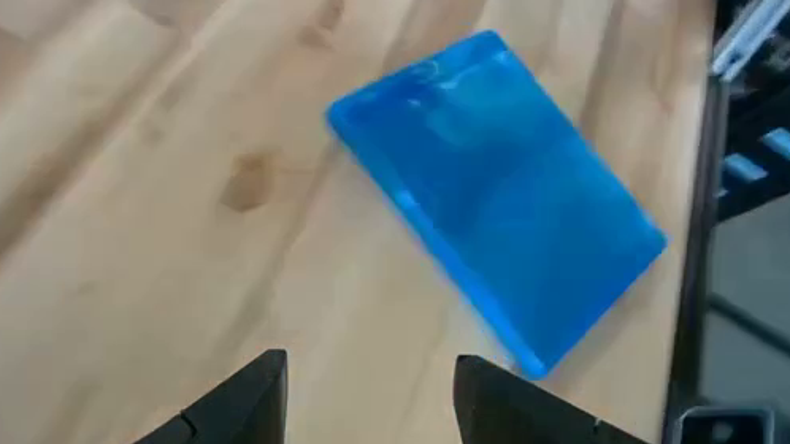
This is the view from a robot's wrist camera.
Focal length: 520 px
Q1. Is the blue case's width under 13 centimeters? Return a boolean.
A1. false

